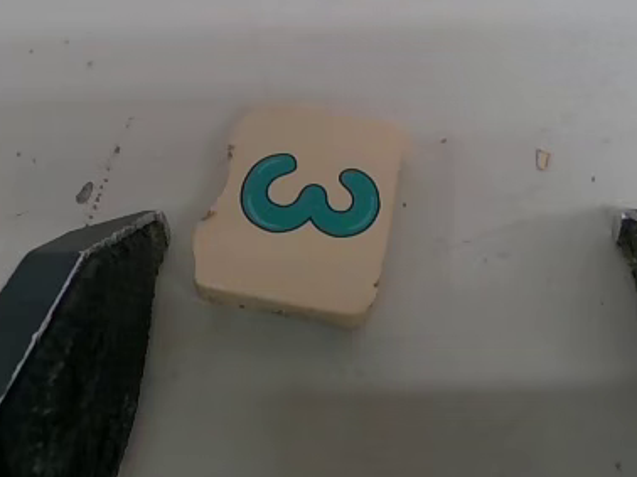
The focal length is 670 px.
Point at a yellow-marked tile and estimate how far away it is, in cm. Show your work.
Pixel: (294, 238)
Edges: (219, 195), (388, 228)
Span in the image = sqrt((388 - 219)^2 + (228 - 195)^2) = 172 px
Actual span: about 2.6 cm
Depth = focal length * actual span / span in the image = 670 * 2.6 / 172 = 10.1 cm
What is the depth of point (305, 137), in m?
0.11
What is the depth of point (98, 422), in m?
0.08
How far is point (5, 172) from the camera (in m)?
0.11
